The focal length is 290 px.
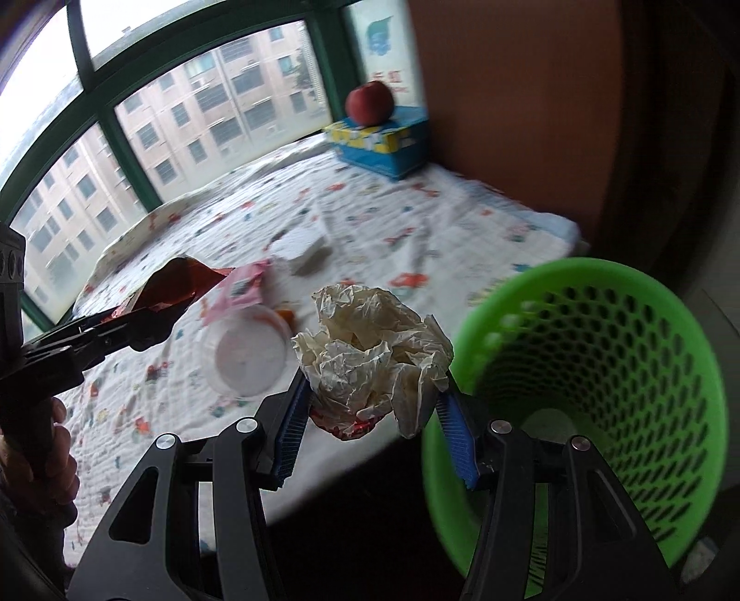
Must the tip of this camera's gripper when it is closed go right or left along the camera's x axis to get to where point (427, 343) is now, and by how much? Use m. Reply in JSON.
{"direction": "right", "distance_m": 0.020}

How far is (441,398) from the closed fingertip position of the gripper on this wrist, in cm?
3.8

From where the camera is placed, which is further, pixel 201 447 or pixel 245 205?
pixel 245 205

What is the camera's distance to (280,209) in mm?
482

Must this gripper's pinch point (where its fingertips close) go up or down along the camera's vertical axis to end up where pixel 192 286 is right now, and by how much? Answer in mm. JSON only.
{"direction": "up", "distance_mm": 44}

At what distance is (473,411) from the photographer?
8.2 cm

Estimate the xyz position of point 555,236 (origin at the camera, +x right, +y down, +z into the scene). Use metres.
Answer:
(0.209, -0.072, 0.273)

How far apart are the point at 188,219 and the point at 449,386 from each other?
73.9cm

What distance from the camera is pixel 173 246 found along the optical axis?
52.5cm

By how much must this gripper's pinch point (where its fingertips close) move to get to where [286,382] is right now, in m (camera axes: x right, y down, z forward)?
(-0.081, 0.041, 0.119)

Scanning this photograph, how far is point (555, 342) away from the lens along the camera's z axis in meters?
0.251

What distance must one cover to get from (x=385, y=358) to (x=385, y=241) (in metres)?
0.265

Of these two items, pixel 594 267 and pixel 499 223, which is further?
pixel 499 223

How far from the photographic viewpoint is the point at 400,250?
0.330 meters

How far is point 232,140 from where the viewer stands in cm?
63.4

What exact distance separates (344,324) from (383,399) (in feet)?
0.104

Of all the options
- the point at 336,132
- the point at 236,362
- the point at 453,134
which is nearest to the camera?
the point at 236,362

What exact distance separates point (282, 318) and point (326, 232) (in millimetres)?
153

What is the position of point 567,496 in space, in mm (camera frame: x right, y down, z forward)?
(50, 51, 47)

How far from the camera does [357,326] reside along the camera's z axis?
108 mm

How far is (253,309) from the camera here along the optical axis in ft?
0.868

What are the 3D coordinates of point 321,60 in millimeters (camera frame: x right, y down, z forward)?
(-146, -677, 591)

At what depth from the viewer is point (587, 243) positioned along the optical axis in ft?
0.895

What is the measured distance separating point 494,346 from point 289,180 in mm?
543

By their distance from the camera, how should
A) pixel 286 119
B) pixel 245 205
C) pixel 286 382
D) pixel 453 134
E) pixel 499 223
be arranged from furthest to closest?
1. pixel 286 119
2. pixel 245 205
3. pixel 453 134
4. pixel 499 223
5. pixel 286 382

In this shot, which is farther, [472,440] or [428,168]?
[428,168]

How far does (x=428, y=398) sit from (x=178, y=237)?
2.236 ft
